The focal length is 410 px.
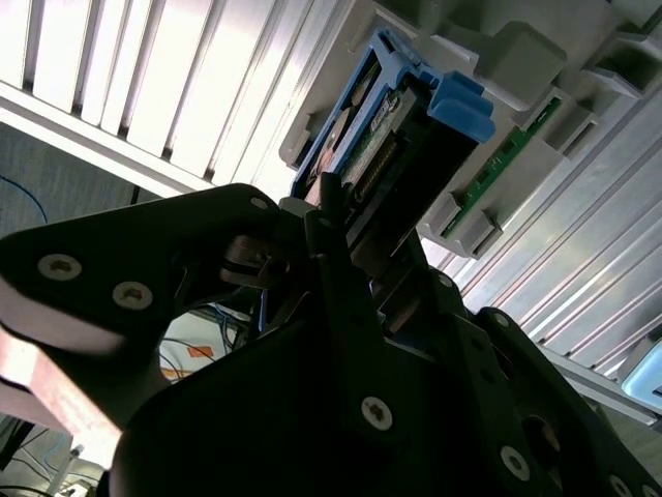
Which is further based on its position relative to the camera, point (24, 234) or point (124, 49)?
point (124, 49)

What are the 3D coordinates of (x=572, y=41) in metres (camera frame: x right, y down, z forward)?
(0.173, -0.146, 0.289)

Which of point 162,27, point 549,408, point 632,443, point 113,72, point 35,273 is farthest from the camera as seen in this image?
point 632,443

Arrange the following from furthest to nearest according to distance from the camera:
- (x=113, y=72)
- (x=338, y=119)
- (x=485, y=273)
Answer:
(x=485, y=273) > (x=113, y=72) > (x=338, y=119)

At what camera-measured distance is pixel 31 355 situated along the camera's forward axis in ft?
0.221

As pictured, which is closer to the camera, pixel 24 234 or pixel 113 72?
pixel 24 234

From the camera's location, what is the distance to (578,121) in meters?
0.302

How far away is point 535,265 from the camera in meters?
0.402

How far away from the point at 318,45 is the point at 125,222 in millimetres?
268

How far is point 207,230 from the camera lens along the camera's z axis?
9.5 cm

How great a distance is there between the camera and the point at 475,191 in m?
0.337

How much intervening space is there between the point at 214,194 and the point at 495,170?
0.274 meters

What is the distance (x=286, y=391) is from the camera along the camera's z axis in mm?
71

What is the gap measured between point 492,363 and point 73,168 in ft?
4.859

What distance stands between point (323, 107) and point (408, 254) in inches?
8.71

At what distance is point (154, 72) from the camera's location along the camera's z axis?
32.4 cm

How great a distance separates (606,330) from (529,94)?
371mm

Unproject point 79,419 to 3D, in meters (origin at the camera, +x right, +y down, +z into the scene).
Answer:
(-0.041, 0.028, 0.067)

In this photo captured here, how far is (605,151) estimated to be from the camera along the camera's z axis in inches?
13.33

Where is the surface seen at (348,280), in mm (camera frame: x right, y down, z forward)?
(4, 8, 94)

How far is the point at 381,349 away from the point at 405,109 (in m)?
0.081

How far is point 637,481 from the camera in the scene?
3.26 inches
